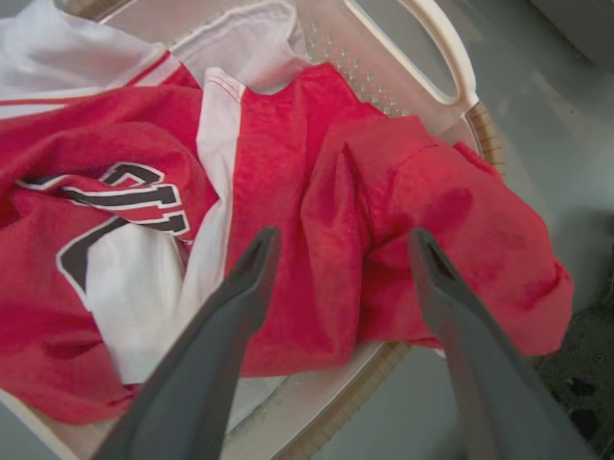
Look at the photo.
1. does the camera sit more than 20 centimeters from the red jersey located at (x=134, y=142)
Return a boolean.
False
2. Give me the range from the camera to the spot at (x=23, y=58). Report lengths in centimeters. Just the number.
15.1
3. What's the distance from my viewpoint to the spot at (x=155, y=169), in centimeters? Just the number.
17.3
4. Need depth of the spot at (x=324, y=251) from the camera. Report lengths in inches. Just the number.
6.2
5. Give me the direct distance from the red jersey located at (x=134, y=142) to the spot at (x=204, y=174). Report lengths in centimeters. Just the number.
3.9
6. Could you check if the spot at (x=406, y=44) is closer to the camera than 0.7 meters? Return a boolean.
True
